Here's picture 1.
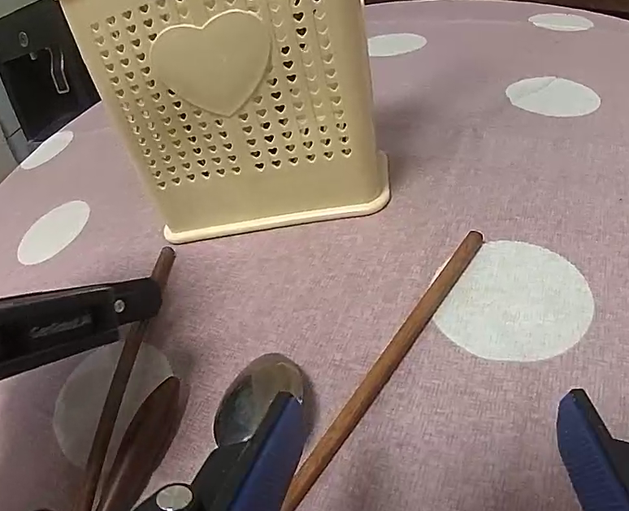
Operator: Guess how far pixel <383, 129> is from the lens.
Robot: 32.7 cm
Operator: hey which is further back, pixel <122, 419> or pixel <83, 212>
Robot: Pixel <83, 212>
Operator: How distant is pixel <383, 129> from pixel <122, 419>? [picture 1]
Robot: 23.9 cm
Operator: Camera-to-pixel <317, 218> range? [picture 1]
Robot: 26.5 cm
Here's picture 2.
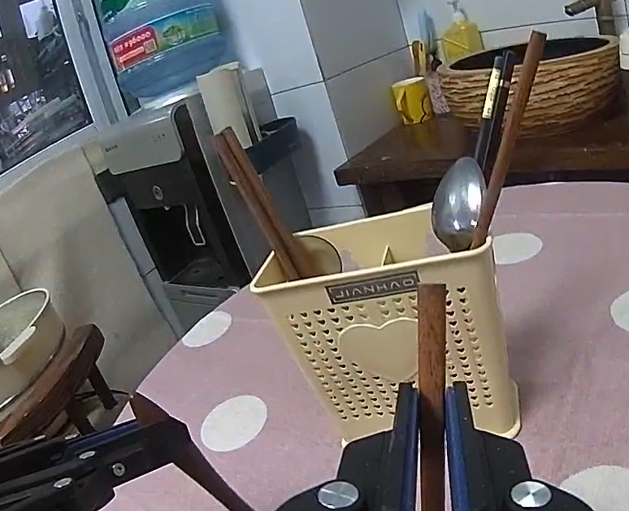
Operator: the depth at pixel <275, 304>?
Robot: 29.4 cm
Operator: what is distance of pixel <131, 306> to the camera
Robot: 121.7 cm
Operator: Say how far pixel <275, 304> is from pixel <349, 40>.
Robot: 94.5 cm
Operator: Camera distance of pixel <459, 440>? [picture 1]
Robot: 15.7 cm
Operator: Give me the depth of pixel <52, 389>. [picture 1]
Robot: 22.4 cm
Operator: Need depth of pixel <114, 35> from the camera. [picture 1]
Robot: 20.2 cm
